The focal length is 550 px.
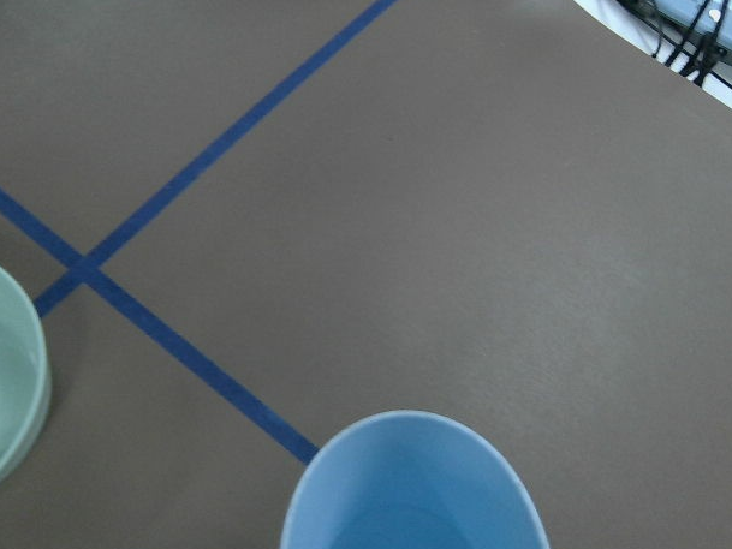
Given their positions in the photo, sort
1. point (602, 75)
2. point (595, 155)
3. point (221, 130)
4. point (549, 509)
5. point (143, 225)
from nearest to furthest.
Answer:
point (549, 509)
point (143, 225)
point (221, 130)
point (595, 155)
point (602, 75)

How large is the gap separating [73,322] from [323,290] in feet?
0.417

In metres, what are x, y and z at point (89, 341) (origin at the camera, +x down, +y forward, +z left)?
(0.033, 0.272, 0.136)

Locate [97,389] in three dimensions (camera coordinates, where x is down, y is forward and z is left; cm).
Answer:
(5.5, 26.3, 12.8)

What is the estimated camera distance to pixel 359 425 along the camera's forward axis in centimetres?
15.8

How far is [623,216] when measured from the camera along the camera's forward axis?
1.181 ft

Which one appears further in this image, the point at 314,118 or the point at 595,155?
the point at 595,155

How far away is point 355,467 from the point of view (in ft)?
0.548

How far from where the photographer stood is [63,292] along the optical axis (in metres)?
0.281

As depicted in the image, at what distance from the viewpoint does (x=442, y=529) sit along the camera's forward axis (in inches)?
7.07

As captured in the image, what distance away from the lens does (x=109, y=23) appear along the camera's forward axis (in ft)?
1.164

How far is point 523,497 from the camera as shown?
0.153 metres

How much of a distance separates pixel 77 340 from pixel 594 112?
0.358 metres

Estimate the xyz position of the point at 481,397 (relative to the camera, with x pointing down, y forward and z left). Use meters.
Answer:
(0.065, 0.296, -0.061)

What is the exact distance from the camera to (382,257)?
31.9 centimetres

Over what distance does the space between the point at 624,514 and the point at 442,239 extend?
6.87 inches

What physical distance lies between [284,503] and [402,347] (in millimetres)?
98

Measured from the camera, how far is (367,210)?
1.083 ft

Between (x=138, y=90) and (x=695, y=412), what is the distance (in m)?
0.377

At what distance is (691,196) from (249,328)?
0.306 metres

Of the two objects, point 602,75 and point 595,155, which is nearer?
point 595,155

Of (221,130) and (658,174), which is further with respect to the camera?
(658,174)

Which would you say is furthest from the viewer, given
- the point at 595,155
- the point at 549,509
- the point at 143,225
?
the point at 595,155
